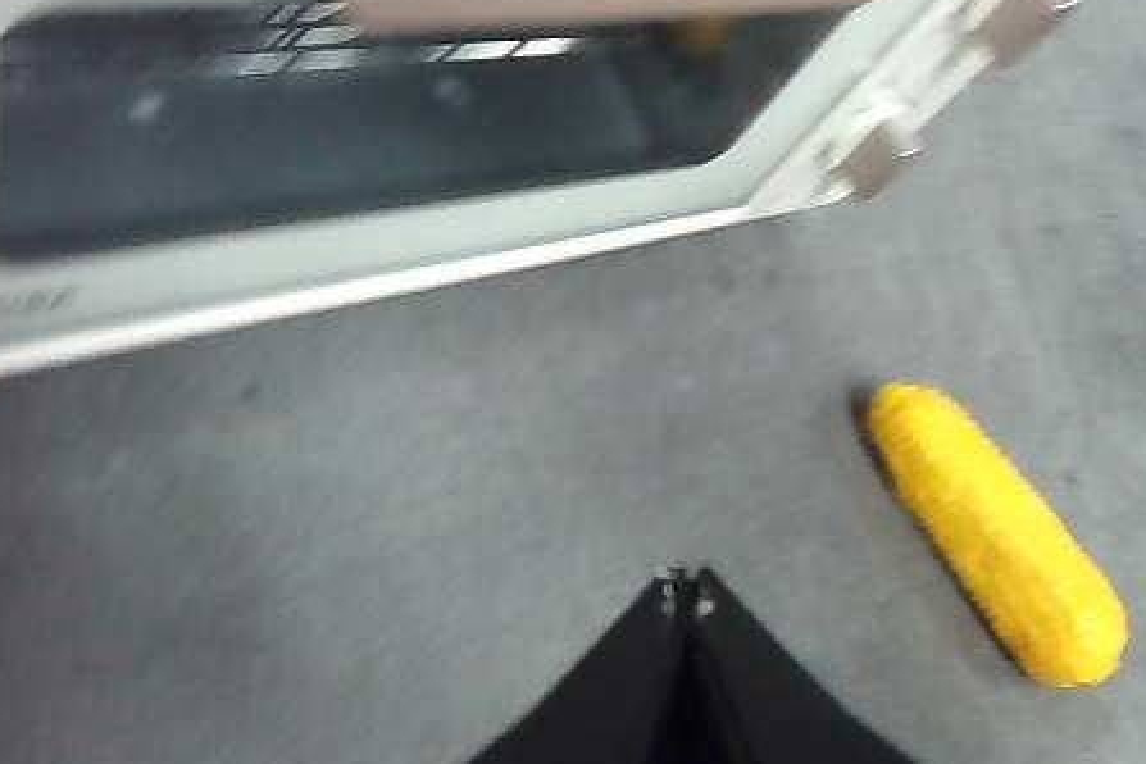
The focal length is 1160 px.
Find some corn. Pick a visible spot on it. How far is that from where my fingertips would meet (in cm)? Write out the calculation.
Where the fingertips would meet: at (695, 653), depth ~ 12.3 cm
Corn: at (990, 534), depth ~ 42.9 cm
Ahead = object depth - fingertip depth = 42.9 - 12.3 = 30.6 cm
Right of the fingertips ~ 11.1 cm
Down from the fingertips ~ 3.0 cm
Total distance = sqrt(ahead**2 + right**2 + down**2) = sqrt(30.6**2 + 11.1**2 + 3.0**2) = 32.7 cm
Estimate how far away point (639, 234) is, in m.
0.414
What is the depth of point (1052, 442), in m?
0.509
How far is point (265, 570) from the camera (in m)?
0.320
